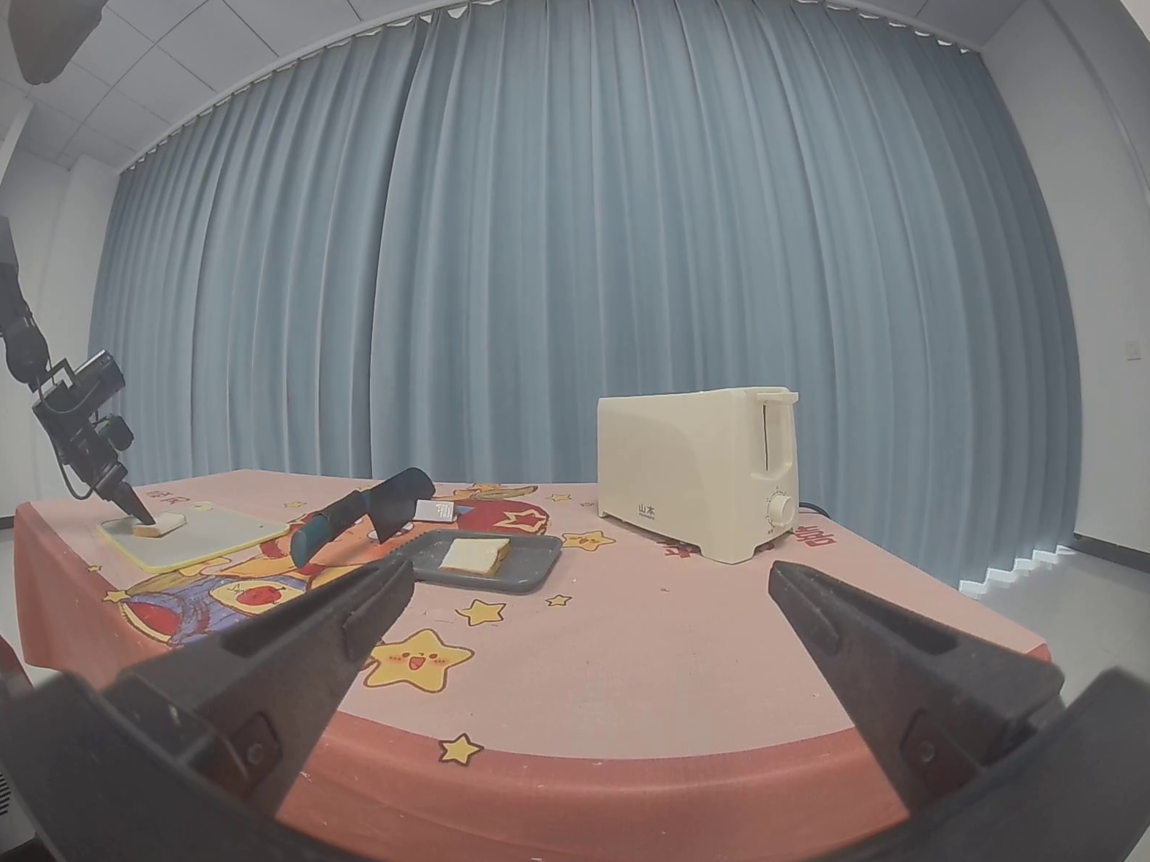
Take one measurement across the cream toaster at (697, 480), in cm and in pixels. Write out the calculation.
True size ≈ 15.0 cm
Endpoints: (697, 392), (698, 547)
Size in pixels = √((698 - 697)² + (547 - 392)²) = 155 px
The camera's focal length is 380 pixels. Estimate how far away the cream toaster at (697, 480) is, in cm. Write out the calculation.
Depth = focal length · true size / size in pixels = 380 · 15.0 / 155 = 36.8 cm
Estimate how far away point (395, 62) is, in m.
1.354
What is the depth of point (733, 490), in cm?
32.4
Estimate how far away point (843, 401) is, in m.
1.150
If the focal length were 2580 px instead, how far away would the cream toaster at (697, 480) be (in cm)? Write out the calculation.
Depth = focal length · true size / size in pixels = 2580 · 15.0 / 155 = 249.7 cm
